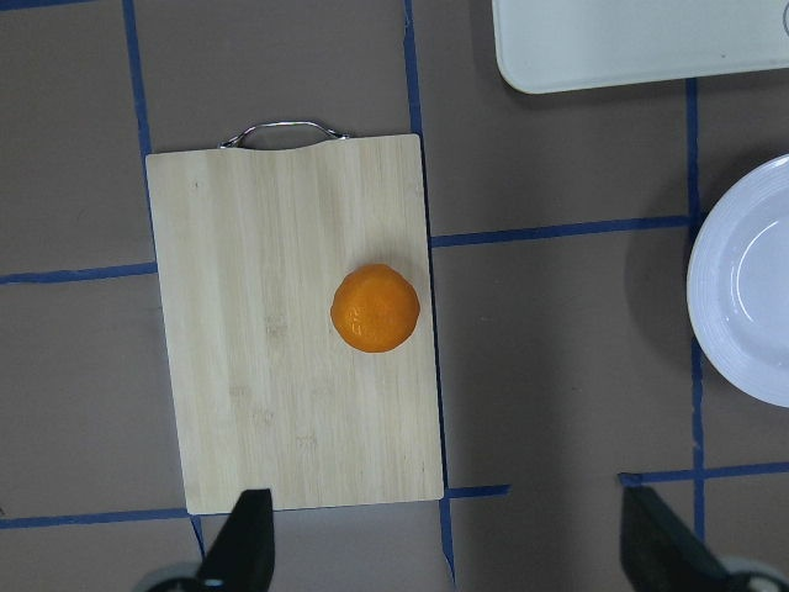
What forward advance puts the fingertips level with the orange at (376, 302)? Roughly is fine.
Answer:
It's 11in.
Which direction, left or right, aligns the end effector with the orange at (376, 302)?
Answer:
From what I can see, left.
